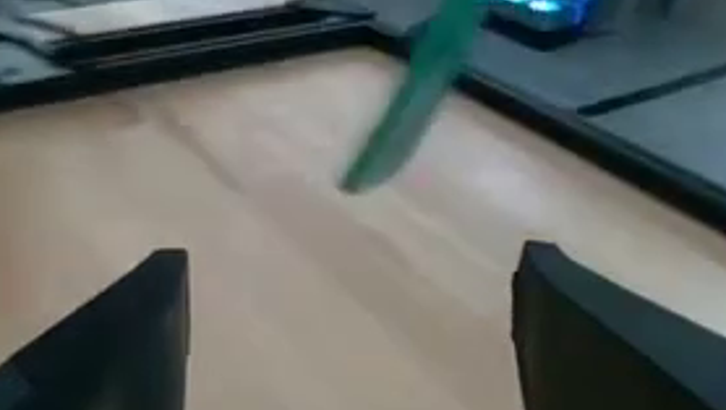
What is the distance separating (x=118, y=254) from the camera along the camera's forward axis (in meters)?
0.45

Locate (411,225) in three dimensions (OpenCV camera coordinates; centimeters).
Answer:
(2.7, 1.2, 51.3)

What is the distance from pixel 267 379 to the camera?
0.39m

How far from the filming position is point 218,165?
0.55m

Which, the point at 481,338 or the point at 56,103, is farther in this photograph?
the point at 56,103

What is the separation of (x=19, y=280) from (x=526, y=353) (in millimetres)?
371

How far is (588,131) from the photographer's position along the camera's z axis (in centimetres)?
62.0

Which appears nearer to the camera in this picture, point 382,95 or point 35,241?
point 35,241

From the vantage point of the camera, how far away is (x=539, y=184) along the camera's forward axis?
574 mm

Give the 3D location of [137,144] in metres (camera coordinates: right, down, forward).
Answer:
(-0.153, -0.040, 0.556)

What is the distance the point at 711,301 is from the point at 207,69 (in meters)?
0.40

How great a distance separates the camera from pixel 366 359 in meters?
0.41

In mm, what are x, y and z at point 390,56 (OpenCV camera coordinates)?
(22, -131, 748)

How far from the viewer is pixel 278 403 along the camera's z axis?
373mm

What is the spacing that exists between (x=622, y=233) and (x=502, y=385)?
17.2cm

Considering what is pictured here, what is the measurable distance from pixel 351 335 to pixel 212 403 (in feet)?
0.27

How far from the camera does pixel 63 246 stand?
1.477 ft

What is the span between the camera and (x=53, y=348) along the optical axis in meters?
0.07

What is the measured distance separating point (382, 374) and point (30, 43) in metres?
0.41

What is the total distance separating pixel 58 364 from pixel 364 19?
2.379ft
